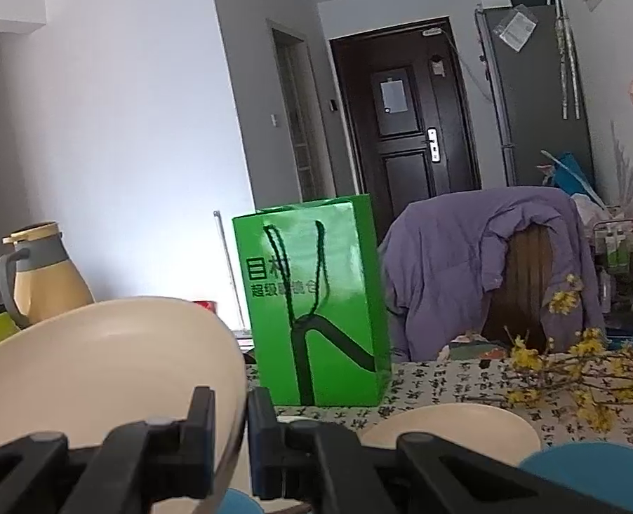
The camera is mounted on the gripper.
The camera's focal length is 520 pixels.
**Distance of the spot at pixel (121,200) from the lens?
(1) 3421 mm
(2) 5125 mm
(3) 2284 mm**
1

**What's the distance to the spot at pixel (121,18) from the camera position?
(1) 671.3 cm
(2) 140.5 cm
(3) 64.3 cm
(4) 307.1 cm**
4

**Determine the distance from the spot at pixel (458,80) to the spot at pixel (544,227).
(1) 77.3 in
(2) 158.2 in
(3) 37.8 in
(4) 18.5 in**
2

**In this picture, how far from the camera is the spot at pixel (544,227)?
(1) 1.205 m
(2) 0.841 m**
1

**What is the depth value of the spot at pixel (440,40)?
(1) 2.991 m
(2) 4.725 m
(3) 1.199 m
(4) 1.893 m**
2

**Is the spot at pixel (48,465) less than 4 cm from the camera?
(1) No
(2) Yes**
1

